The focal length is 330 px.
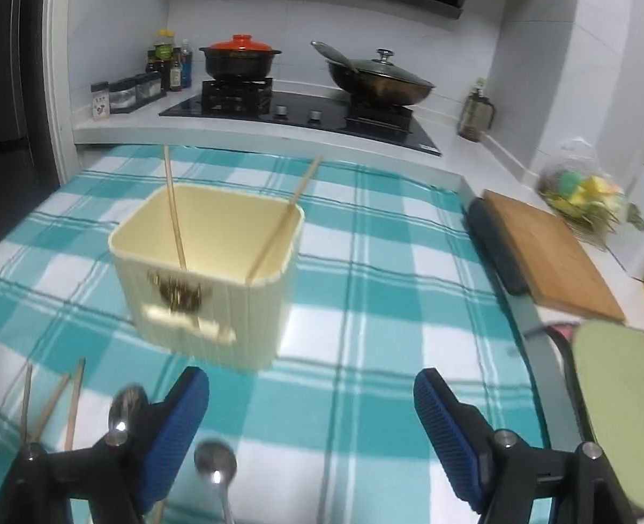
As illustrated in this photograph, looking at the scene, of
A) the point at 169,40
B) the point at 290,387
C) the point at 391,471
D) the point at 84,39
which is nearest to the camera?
the point at 391,471

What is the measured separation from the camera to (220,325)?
0.26 m

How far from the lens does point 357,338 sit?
1.185 feet

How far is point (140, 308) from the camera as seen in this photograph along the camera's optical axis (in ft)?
0.89

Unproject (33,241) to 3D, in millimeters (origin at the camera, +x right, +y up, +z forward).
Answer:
(-473, 42, 386)

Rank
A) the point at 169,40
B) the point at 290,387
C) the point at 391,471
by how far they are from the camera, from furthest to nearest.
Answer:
the point at 169,40 → the point at 290,387 → the point at 391,471

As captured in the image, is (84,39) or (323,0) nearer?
(84,39)

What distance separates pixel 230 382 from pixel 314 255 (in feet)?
0.73

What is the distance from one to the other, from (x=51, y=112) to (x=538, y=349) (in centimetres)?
111.0

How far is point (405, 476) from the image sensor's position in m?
0.24

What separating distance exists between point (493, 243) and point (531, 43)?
74.8 cm

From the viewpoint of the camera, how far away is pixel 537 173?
73.4cm

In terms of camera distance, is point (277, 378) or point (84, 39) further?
point (84, 39)

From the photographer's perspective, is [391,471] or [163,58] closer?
[391,471]

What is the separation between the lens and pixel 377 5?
35.15 inches

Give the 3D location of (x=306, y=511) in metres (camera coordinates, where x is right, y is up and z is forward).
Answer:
(-0.011, -0.200, 0.209)

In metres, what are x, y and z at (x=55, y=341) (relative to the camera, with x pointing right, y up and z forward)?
(-0.301, -0.086, 0.274)

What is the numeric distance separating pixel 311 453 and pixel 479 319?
0.29m

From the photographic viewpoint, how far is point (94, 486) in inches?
1.90

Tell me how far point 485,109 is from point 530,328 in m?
0.89

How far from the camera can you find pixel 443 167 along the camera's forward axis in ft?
2.32

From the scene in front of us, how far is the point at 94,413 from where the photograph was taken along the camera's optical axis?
0.758 ft

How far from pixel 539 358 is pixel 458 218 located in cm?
37.8
